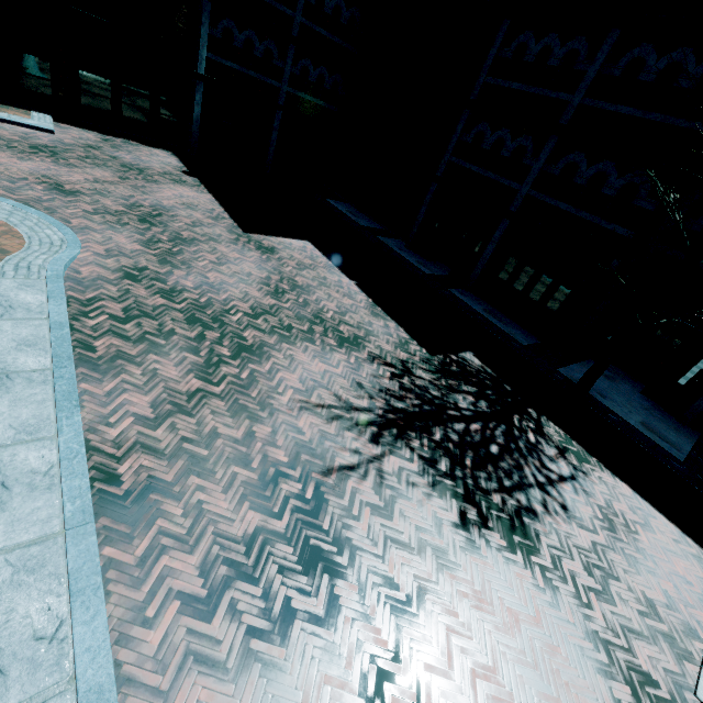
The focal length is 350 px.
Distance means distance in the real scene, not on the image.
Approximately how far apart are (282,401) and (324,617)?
321cm

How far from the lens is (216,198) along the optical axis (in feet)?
45.3

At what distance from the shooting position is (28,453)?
392cm

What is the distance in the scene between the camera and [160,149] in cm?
1673

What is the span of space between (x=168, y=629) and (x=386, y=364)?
6.03 metres

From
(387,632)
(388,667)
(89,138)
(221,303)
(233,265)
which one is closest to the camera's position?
(388,667)

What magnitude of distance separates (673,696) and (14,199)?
593 inches

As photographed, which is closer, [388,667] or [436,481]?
[388,667]

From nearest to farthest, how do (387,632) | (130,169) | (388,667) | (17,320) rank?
(388,667) < (387,632) < (17,320) < (130,169)

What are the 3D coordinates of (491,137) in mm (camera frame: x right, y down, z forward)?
(5370, -8191, 13477)

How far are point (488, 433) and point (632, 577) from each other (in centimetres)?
306

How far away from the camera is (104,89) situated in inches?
596

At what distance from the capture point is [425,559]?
15.3 feet

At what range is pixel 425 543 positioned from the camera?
16.0ft

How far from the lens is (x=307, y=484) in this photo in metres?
4.96

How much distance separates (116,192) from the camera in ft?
35.8

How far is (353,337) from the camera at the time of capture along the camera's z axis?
343 inches

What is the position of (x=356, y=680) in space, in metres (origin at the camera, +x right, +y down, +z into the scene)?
(0.05, 3.20, 3.42)

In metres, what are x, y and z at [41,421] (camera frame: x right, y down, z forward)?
(-3.75, 0.84, 4.25)

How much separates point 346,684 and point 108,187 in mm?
13600

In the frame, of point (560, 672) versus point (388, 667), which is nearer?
point (388, 667)

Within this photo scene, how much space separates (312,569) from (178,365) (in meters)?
3.87

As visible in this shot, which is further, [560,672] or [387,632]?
[560,672]
